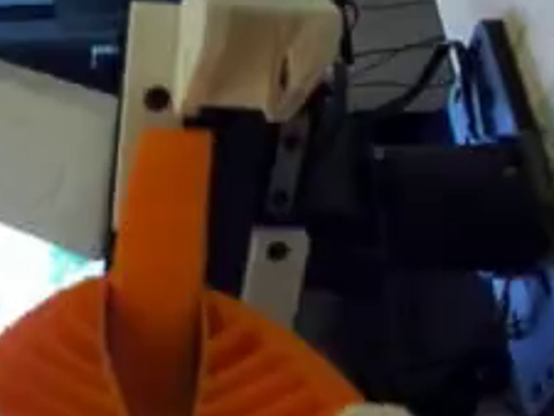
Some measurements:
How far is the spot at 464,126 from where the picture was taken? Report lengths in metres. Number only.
0.494

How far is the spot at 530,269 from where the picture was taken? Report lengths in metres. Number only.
0.426

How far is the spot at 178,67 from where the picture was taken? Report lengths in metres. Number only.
0.248

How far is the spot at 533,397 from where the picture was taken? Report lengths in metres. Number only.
0.427

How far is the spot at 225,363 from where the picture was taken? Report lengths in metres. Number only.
0.166

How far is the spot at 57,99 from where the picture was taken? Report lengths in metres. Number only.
0.300

